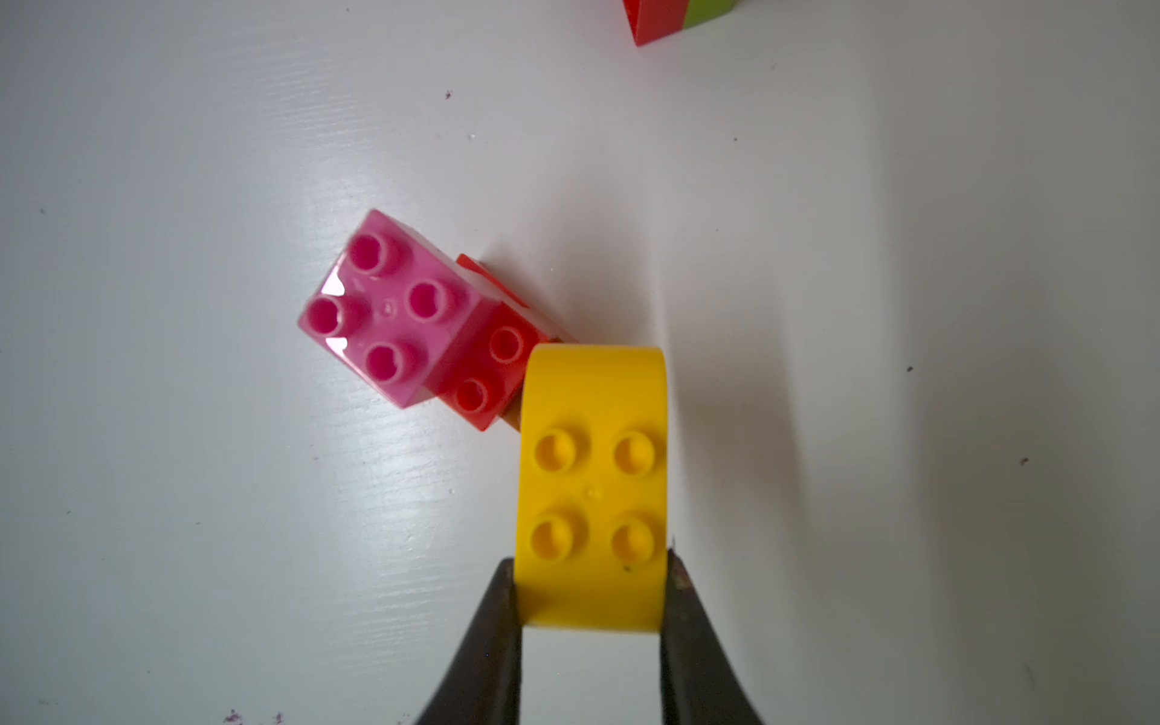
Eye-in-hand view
The estimated width of the yellow brick near <594, 472> is 3.1cm.
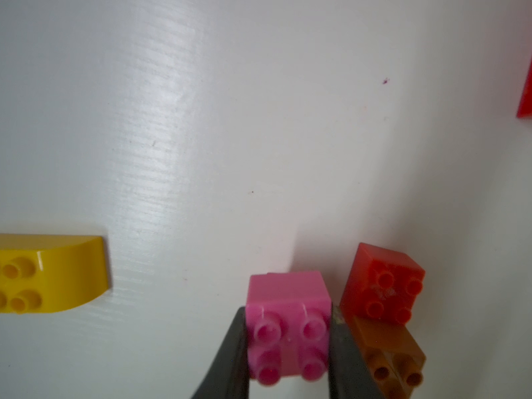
The estimated width of the pink brick is 3.0cm.
